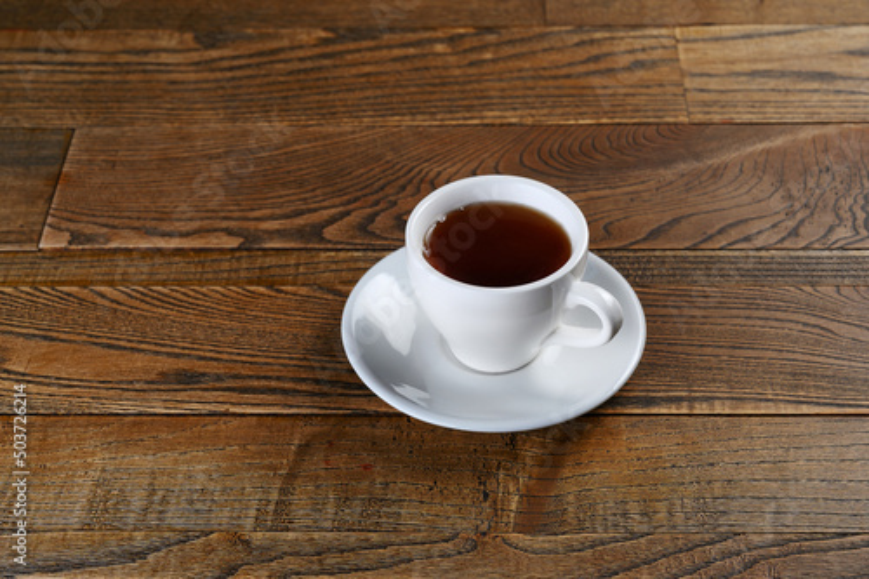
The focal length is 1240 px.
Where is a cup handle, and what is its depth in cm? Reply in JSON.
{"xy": [598, 308], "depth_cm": 58.5}
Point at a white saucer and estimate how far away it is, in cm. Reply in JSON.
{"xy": [466, 392], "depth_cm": 61.0}
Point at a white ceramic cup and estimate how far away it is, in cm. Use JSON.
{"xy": [513, 306], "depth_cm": 57.5}
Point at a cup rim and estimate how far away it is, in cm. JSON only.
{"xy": [503, 289], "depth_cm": 57.0}
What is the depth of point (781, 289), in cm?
68.1
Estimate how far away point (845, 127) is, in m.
0.782
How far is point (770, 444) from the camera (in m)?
0.609
